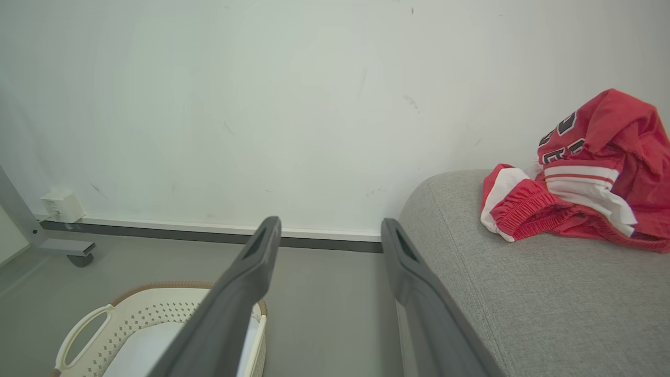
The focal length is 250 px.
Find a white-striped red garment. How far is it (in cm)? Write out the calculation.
Location: (518, 209)
Edges: (574, 236), (584, 104)
Size in pixels = √((584 − 574)² + (236 − 104)²) = 132 px
True size ≈ 14.1 cm
Depth = focal length × true size / size in pixels = 250 × 14.1 / 132 = 26.7 cm
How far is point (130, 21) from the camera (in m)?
0.499
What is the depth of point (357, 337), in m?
0.555
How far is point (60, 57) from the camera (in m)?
0.546
